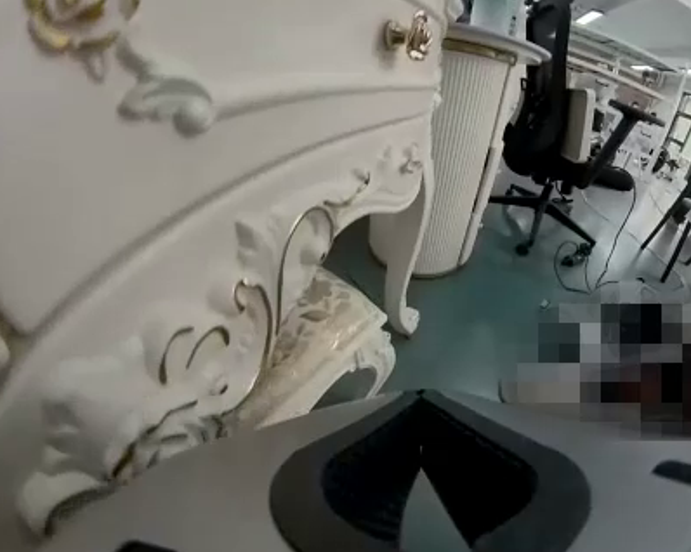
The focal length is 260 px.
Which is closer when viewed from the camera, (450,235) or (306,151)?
(306,151)

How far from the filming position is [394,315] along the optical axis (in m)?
0.684

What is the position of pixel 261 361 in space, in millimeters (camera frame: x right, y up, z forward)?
(-39, -38, 119)

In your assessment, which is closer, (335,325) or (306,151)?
(306,151)

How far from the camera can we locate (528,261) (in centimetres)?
93.8

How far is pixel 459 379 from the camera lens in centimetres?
64.7

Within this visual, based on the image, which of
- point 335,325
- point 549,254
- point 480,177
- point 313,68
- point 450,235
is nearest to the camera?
point 313,68

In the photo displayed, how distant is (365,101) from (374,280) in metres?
0.791

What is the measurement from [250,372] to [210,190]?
0.242 ft

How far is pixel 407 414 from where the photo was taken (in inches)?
3.51

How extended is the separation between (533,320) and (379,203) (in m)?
0.828

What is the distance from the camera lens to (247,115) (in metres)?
0.083

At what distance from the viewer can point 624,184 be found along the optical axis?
648mm

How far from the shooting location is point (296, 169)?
115 mm

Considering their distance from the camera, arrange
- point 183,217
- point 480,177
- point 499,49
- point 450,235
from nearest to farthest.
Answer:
point 183,217, point 499,49, point 480,177, point 450,235

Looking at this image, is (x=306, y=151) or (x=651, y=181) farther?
(x=651, y=181)

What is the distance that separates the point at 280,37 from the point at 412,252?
0.484 m

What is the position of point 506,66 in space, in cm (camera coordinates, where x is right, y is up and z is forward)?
(34.8, 50.5, 43.8)

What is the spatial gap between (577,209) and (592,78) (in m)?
2.141

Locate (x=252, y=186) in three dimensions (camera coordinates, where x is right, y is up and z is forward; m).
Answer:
(-0.036, 0.033, 0.098)

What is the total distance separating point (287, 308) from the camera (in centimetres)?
13.1

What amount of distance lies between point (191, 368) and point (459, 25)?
24.50 inches

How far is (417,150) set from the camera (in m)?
0.224
